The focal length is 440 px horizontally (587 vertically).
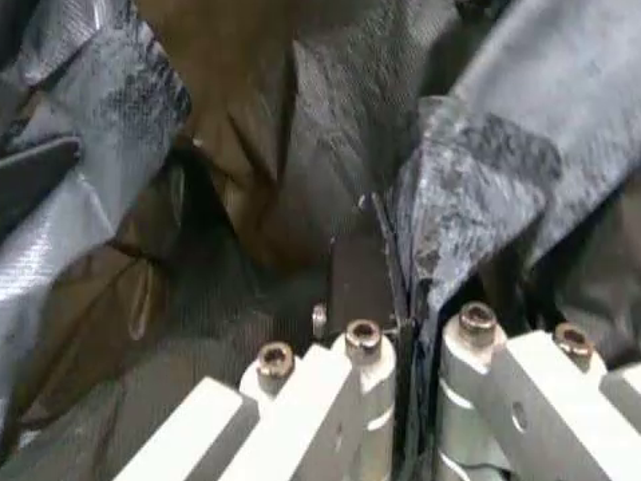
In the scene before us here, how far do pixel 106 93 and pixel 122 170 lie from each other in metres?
0.024

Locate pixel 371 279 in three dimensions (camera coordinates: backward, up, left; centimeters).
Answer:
(-10.5, -0.7, -1.2)

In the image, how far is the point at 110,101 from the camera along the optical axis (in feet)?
0.564

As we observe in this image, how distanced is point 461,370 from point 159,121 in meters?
0.145

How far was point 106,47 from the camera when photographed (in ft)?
0.540

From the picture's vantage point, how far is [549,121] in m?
0.104

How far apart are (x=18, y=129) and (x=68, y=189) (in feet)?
0.077

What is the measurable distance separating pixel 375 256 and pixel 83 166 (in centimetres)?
13.0

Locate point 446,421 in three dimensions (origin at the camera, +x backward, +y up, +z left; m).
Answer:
(-0.094, -0.029, -0.027)

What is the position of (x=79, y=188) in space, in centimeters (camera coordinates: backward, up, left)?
(-17.6, 1.6, 9.7)

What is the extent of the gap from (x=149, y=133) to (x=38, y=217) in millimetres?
48

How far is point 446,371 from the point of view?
3.58 inches

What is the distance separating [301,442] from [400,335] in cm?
3.8

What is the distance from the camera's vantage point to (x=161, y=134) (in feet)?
0.599

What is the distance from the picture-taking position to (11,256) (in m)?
0.169

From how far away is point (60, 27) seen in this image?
0.157 m

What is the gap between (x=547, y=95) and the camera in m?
0.105

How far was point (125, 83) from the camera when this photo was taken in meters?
0.171
